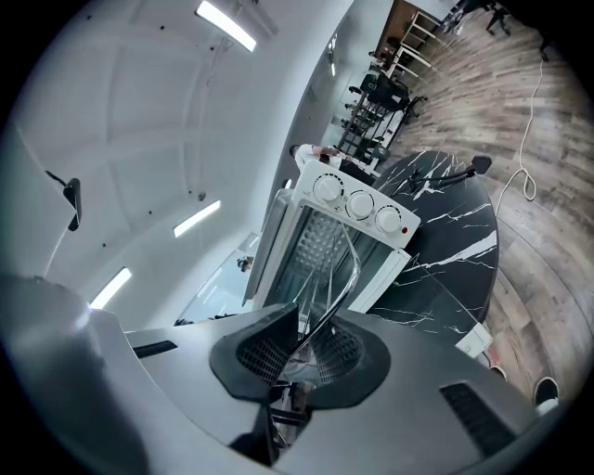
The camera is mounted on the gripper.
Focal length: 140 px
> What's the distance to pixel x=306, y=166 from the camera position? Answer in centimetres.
Roughly 21.7 cm
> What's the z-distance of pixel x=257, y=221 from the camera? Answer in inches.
Roughly 169.1 in
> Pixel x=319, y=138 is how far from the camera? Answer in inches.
Roughly 158.5 in
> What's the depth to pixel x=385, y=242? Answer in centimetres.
Roughly 25.2 cm
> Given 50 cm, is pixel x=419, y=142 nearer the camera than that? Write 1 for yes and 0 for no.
0
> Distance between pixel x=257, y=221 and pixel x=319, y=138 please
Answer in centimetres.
Roughly 337.4 cm
